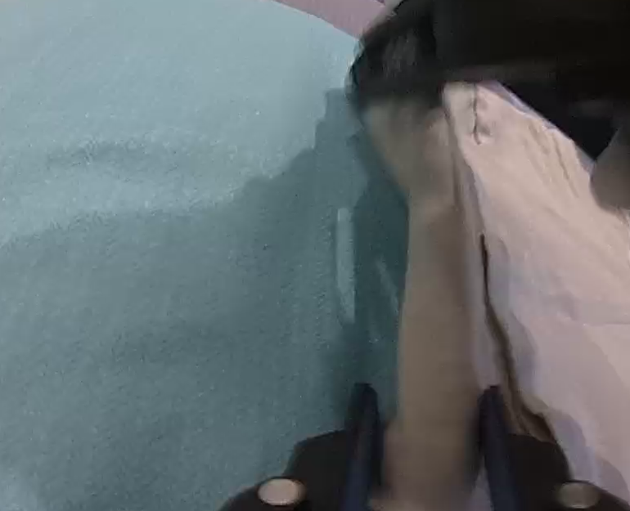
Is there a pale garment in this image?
yes
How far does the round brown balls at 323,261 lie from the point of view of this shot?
not in the image
